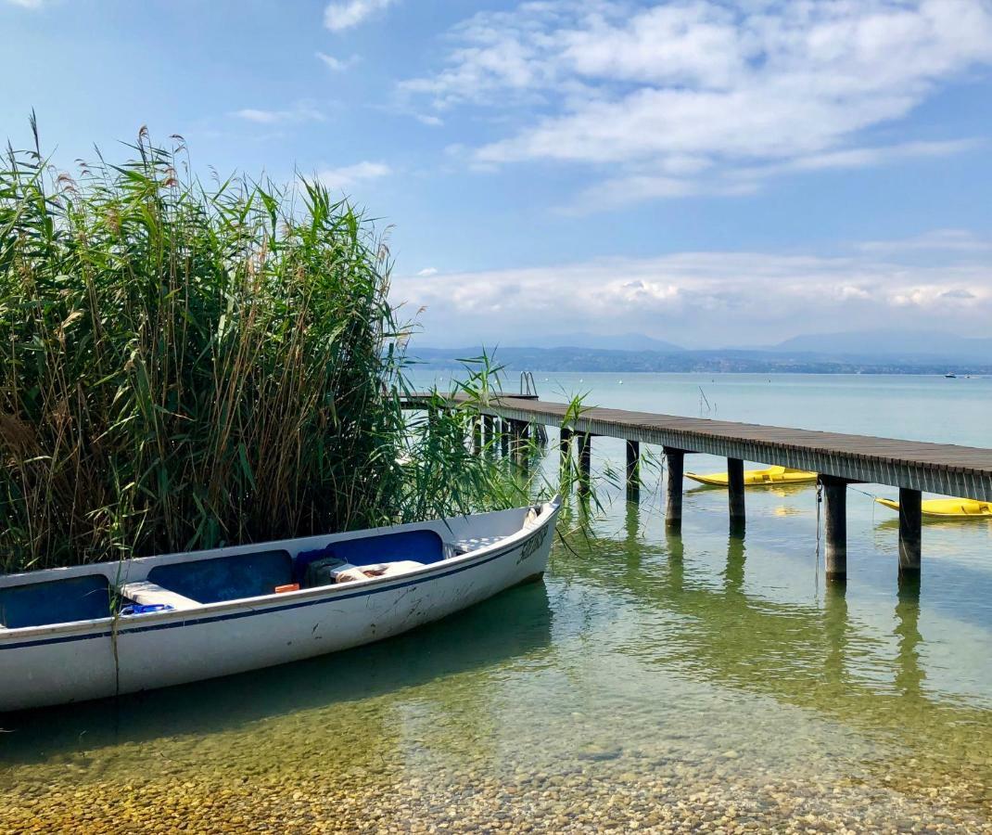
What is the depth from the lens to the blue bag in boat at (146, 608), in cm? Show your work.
Edges: (119, 610), (172, 606)
Actual size across the line of sight ≈ 35.0 cm
Apparent size = √((172 − 119)² + (610 − 606)²) = 53 px
Focal length ≈ 950 px
Depth = focal length × actual size / apparent size = 950 × 35.0 / 53 = 627.4 cm
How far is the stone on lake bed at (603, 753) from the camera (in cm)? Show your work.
Edges: (578, 751), (622, 754)
Actual size across the line of sight ≈ 24.3 cm
Apparent size = √((622 − 578)² + (754 − 751)²) = 44 px
Depth = focal length × actual size / apparent size = 950 × 24.3 / 44 = 524.7 cm
